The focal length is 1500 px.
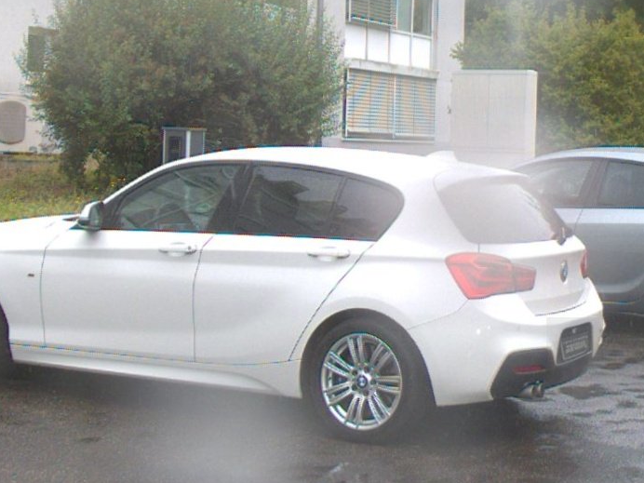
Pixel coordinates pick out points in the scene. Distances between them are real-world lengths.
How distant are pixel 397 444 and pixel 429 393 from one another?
29 cm

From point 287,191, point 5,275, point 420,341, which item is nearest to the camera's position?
point 420,341

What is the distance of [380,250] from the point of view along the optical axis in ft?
25.4

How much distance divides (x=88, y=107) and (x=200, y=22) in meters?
1.41

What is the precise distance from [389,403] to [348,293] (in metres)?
0.57

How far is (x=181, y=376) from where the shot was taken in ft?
27.2

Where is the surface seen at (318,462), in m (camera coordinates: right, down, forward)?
(-0.01, 1.03, 7.48)

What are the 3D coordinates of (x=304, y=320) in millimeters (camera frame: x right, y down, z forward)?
(-86, 391, 7866)

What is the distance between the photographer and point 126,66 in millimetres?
15136

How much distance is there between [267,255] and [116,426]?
1.17m

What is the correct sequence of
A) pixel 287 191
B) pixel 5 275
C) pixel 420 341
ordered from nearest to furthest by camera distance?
1. pixel 420 341
2. pixel 287 191
3. pixel 5 275

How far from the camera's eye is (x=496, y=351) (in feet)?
24.5

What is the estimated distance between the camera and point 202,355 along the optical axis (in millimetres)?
8247

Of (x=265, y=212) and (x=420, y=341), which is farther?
(x=265, y=212)

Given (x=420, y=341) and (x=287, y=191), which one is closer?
(x=420, y=341)

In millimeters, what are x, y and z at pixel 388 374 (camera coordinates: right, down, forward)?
(342, 643, 7687)

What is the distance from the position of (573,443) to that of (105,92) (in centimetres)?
862

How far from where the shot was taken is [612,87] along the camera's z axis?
26955 millimetres

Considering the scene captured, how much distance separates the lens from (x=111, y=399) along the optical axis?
8653 mm

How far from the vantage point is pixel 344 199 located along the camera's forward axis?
7.77 metres

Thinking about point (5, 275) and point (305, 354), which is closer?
point (305, 354)

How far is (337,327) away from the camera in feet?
26.0

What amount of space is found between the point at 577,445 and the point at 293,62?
9.29 m
